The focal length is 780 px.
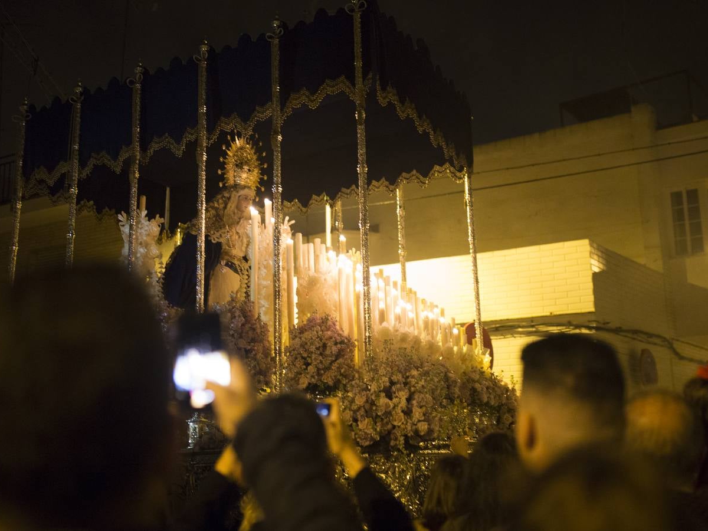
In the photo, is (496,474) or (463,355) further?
(463,355)

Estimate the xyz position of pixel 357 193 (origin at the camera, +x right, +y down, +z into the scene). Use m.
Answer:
(0.04, -0.91, 9.92)

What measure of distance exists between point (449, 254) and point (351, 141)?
327 inches

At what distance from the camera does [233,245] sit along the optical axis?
27.3 ft

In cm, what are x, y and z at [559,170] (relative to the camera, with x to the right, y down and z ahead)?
(436, -201, 1667)

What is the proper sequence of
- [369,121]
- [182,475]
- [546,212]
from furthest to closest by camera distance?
[546,212]
[369,121]
[182,475]

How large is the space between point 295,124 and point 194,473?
4.79 metres

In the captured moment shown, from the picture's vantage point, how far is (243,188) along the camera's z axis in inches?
339

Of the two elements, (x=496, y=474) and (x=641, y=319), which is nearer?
(x=496, y=474)

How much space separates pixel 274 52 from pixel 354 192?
318 cm

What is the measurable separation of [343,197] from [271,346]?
3779 millimetres

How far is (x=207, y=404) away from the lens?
1.72m

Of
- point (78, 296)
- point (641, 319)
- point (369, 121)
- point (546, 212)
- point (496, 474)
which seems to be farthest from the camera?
point (546, 212)

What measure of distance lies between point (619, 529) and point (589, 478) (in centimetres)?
7

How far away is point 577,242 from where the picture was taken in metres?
12.0

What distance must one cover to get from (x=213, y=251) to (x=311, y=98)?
7.74 ft

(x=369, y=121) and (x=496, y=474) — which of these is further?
(x=369, y=121)

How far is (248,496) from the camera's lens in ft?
9.72

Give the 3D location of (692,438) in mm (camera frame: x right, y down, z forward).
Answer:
(1034, 526, 2391)

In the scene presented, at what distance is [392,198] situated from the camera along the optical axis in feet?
57.6

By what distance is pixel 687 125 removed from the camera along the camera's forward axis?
53.3 feet

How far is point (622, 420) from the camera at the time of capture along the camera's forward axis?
6.30 feet

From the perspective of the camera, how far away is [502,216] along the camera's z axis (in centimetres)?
1700
